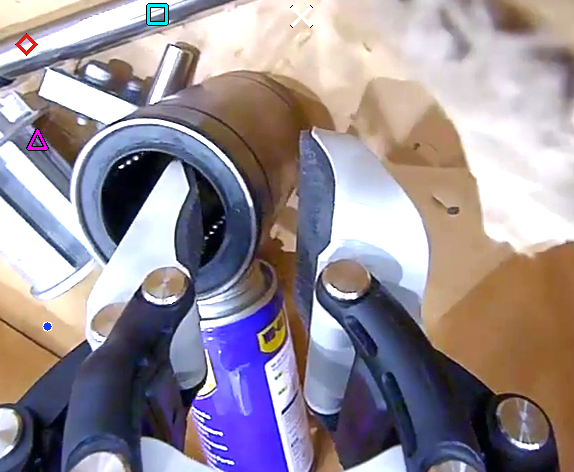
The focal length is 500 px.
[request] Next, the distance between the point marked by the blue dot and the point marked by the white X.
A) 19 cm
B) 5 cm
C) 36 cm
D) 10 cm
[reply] A
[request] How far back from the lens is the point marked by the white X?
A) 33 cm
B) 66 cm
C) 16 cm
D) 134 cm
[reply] C
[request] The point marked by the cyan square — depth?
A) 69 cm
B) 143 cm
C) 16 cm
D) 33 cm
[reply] C
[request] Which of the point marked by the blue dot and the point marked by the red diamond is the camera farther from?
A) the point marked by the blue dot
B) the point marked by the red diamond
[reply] A
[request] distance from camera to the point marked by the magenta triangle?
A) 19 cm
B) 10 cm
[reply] A
